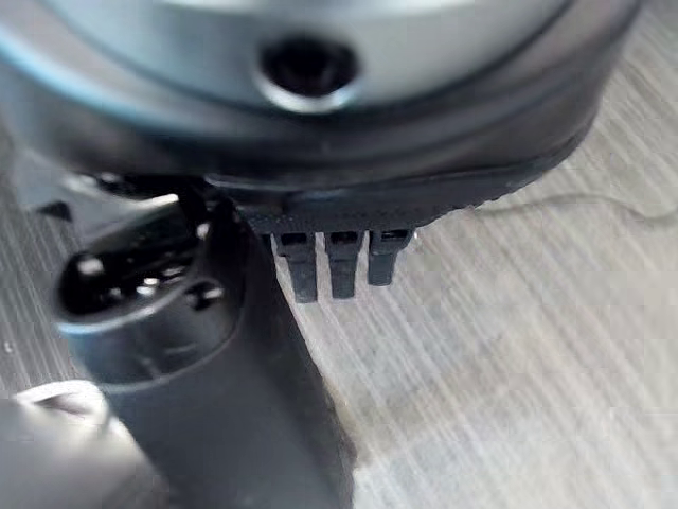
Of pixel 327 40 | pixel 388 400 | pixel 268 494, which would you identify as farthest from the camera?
pixel 388 400

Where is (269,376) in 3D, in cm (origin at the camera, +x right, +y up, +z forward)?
(-1.5, -2.4, 6.9)

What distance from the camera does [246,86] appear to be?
0.158 ft

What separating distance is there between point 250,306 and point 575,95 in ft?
0.243

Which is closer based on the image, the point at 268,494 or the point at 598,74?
the point at 598,74

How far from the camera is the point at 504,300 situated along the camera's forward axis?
54.2 cm

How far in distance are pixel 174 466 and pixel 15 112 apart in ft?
0.227

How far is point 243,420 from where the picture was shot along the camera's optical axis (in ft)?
0.221

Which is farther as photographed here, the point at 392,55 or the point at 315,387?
the point at 315,387

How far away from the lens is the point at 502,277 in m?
0.550

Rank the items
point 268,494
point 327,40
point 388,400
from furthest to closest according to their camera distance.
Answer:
point 388,400, point 268,494, point 327,40

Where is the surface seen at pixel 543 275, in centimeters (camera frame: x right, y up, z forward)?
(35.1, -1.7, 54.7)

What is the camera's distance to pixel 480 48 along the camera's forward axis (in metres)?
0.048

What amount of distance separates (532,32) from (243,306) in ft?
0.213

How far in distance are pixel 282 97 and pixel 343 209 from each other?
0.031m

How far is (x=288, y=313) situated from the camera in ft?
0.258

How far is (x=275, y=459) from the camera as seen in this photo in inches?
3.17

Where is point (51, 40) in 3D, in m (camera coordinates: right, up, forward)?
(-0.038, 0.030, 0.042)

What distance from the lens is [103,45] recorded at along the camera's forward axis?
4.3 cm

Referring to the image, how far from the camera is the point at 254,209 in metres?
0.074

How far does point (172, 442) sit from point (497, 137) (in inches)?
3.40

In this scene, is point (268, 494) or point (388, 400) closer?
point (268, 494)
